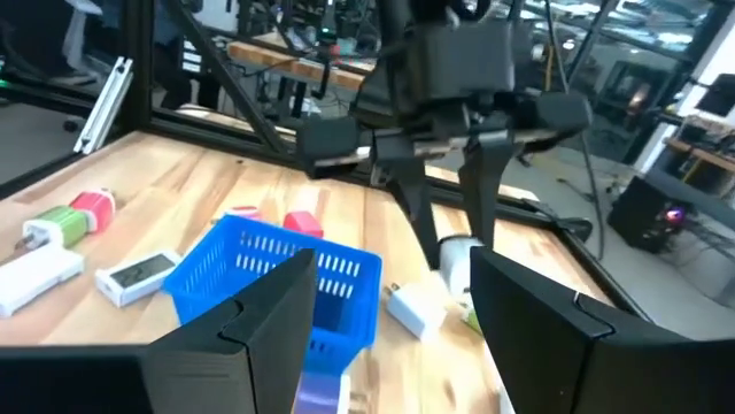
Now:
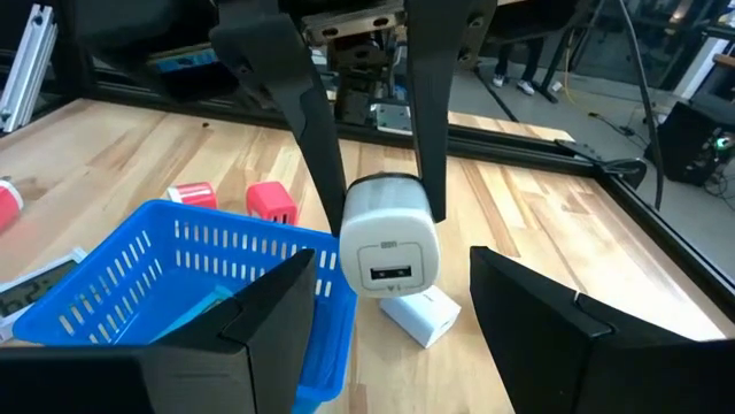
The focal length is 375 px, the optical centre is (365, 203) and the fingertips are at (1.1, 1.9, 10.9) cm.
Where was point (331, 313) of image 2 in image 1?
[351, 308]
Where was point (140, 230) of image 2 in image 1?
[220, 237]
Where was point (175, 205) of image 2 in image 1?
[248, 220]
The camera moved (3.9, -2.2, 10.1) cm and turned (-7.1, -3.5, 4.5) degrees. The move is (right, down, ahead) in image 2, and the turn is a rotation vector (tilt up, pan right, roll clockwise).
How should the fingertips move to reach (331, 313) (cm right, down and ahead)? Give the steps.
In image 1: (351, 308)
Lens distortion: small
Without the rotation = (351, 308) rotated by (7.1, 3.5, -4.5) degrees = (380, 259)
Shift in y = 259 − 313 = -54 px
Pixels from centre = 259 − 203 = 56 px
Depth = (focal length × move down − pixels from centre × move ahead) ÷ shift = (375 × (-2.2) − 56 × 10.1) ÷ (-54) = (-825 − 565.6) ÷ (-54) = -1390.6 ÷ (-54) = 25.8 cm
Right of the camera = (x − centre x) × depth ÷ focal length = (331 − 365) × 25.8 ÷ 375 = -2.3 cm
Down from the camera = (y − centre y) × depth ÷ focal length = (313 − 203) × 25.8 ÷ 375 = 7.6 cm
From the fingertips = (right, down, depth) − fingertips = (-2.3, 7.6, 25.8) − (1.1, 1.9, 10.9) = (-3.4, 5.7, 14.9) cm
Between the fingers? no
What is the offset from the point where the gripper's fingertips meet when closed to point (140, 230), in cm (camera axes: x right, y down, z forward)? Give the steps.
In image 1: (220, 237)
Lens distortion: small
Without the rotation = (220, 237) rotated by (7.1, 3.5, -4.5) degrees = (248, 200)
Shift in x = 248 − 140 = 108 px
Pixels from centre = 248 − 365 = -117 px
Depth = (focal length × move right − pixels from centre × move ahead) ÷ shift = (375 × 3.9 − (-117) × 10.1) ÷ 108 = (1462.5 − (-1181.7)) ÷ 108 = 2644.2 ÷ 108 = 24.5 cm
Right of the camera ≈ -14.9 cm
Down from the camera ≈ 1.8 cm
From the fingertips = (right, down, depth) − fingertips = (-14.9, 1.8, 24.5) − (1.1, 1.9, 10.9) = (-16.0, -0.1, 13.6) cm
Between the fingers? no
